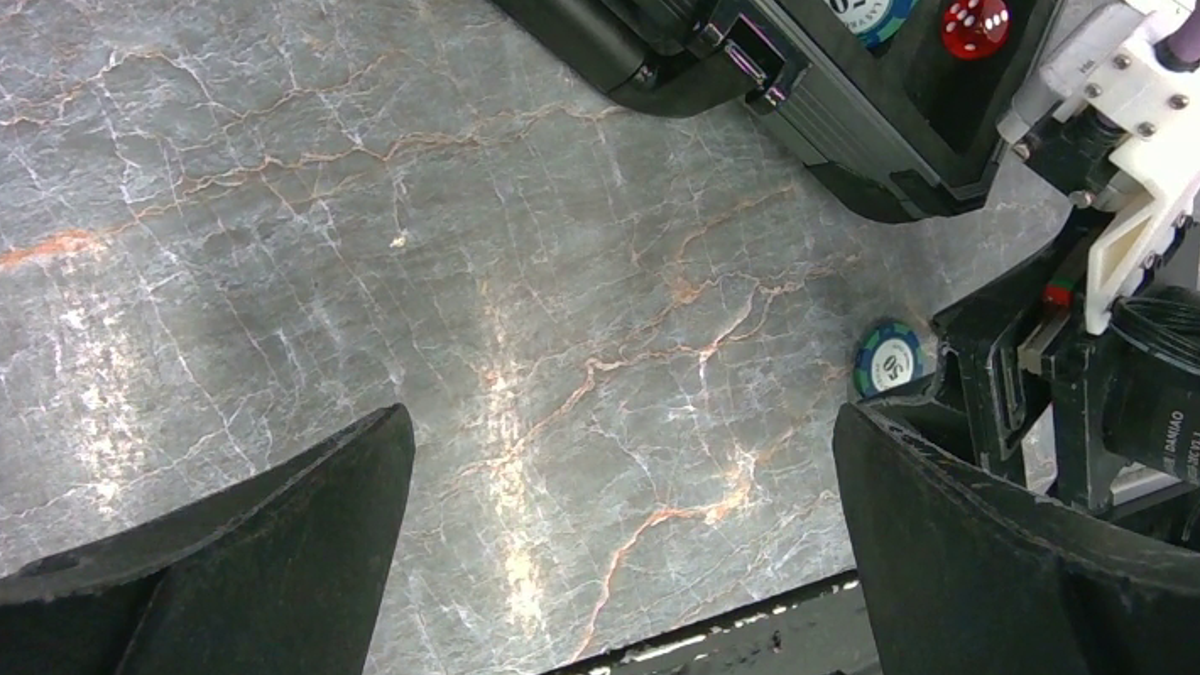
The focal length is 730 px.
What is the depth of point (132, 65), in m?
0.196
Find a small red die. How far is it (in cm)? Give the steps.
Pixel: (972, 22)
Endpoints: (942, 26), (1009, 26)
Size in the image = 1009 - 942 = 67 px
Real size ≈ 2.4 cm
Distance from the camera = focal length · real size / size in the image = 730 · 2.4 / 67 = 26.1 cm
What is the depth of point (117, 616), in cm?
6.3
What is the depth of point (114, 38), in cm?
19.4
